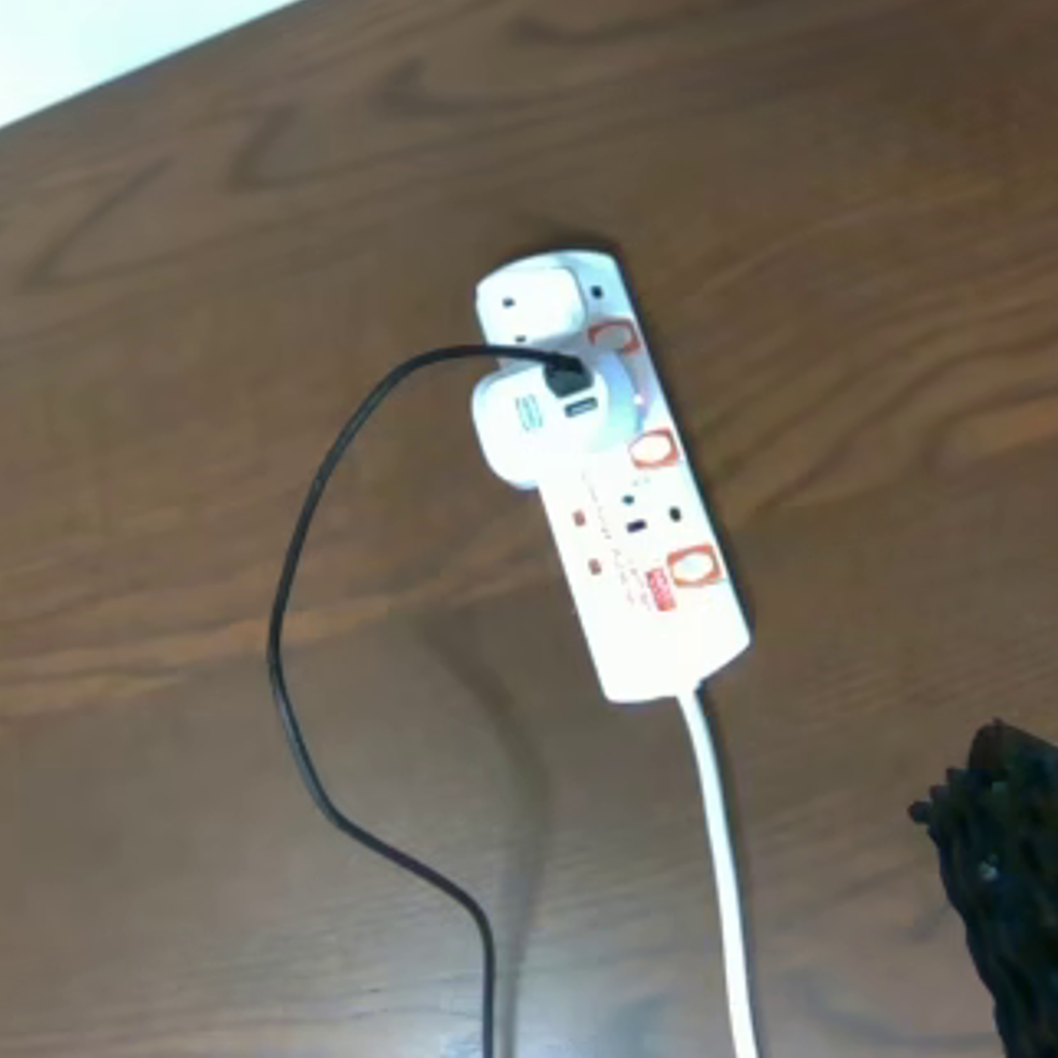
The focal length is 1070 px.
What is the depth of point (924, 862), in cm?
8.8
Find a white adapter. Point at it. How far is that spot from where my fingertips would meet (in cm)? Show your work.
Where the fingertips would meet: pixel (375, 853), depth ≈ 9.5 cm
White adapter: pixel (579, 445), depth ≈ 45.3 cm
Forward = object depth − fingertip depth = 45.3 − 9.5 = 35.8 cm
Right of the fingertips ≈ 8.6 cm
Down from the fingertips ≈ -4.2 cm
Total distance = √(forward² + right² + down²) = √(35.8² + 8.6² + (-4.2)²) = 37.1 cm
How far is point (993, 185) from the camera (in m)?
0.475
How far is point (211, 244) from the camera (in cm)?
58.7
